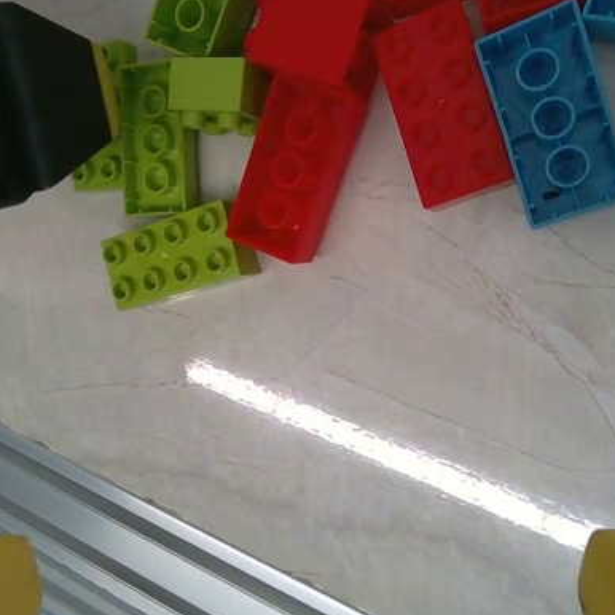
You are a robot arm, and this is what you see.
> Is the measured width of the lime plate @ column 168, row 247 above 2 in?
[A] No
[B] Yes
[A] No
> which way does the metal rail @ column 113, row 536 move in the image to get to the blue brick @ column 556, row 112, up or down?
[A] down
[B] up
[B] up
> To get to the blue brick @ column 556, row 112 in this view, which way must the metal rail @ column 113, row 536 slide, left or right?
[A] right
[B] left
[A] right
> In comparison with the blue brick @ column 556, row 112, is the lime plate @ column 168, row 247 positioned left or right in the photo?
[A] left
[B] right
[A] left
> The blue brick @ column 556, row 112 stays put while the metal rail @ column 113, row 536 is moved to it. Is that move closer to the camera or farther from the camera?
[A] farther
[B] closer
[B] closer
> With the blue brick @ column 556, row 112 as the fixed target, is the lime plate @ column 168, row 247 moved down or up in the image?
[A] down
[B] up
[B] up
